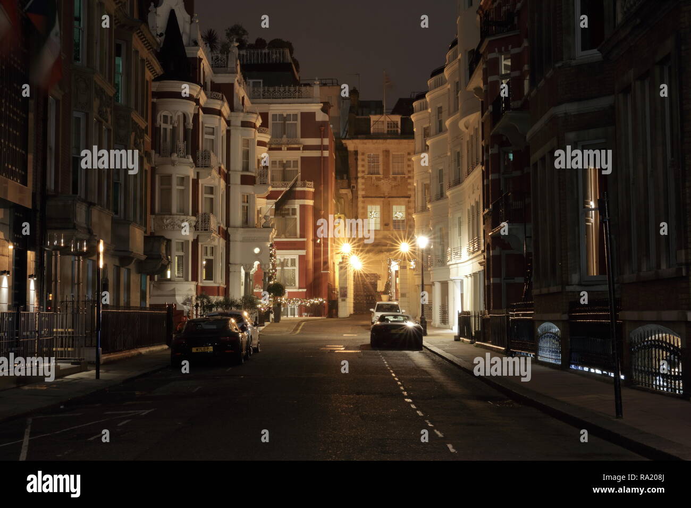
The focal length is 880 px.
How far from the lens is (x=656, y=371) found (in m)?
16.9

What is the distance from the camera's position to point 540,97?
25781mm

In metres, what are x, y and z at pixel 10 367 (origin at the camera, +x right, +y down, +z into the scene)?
(-7.10, 2.42, 18.78)

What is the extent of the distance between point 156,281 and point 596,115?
29.3m

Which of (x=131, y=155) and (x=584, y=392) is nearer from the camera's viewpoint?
(x=584, y=392)

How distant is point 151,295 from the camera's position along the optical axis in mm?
47094

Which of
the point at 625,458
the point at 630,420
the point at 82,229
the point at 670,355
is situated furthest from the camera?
the point at 82,229

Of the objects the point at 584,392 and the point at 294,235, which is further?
the point at 294,235

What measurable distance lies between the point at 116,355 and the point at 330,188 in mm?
49966

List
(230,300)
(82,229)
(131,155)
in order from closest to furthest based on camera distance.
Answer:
(82,229), (131,155), (230,300)

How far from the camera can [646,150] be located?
18031 mm

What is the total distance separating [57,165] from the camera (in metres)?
26.6

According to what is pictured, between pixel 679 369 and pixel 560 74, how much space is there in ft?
32.8

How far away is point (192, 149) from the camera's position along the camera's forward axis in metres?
48.9

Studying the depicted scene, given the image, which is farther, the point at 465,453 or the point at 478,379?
the point at 478,379

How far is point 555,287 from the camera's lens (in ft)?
78.6

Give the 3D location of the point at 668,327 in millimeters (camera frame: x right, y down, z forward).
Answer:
(5994, 1357, 16422)

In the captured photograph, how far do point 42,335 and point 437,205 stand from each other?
38.0m

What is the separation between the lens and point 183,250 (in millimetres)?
47875

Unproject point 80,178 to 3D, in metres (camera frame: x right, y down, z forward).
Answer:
(-8.57, -2.45, 28.61)

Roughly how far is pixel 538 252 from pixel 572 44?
21.6ft

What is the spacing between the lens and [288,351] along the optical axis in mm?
33531

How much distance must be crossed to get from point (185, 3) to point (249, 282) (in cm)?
2011
